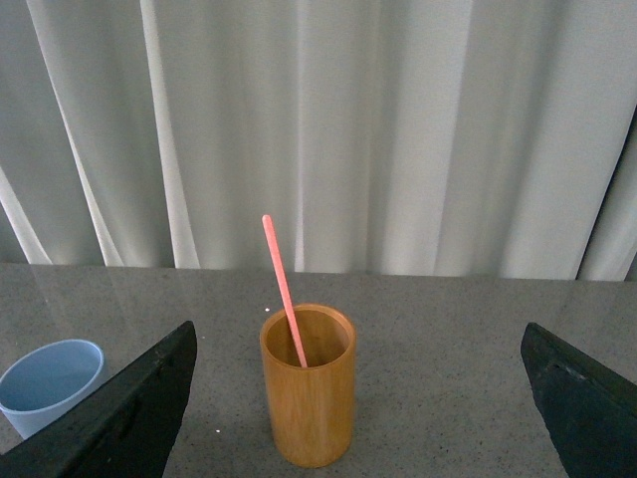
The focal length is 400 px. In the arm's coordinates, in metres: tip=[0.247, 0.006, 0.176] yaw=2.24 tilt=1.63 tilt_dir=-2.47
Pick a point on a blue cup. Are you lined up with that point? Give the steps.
Blue cup: pixel (52, 378)
Where the gripper would land, going straight down: below the picture
Error right in the picture ≈ -0.262 m
Error up in the picture ≈ 0.189 m
Picture right, in the arm's axes = (cos(yaw), sin(yaw)) = (cos(2.24), sin(2.24)) = (-0.620, 0.784)
Picture up, in the arm's axes = (-sin(yaw), cos(yaw)) = (-0.784, -0.620)
Move = error right × picture right + error up × picture up = -0.262 × (-0.620, 0.784) + 0.189 × (-0.784, -0.620) = (0.014, -0.323) m
Goal = tip + move = (0.247, 0.006) + (0.014, -0.323) = (0.261, -0.317) m
Distance to move = √(0.014² + (-0.323)²) = 0.323 m
Lined up (within 0.02 m)? 0.323 ≥ 0.02, so no
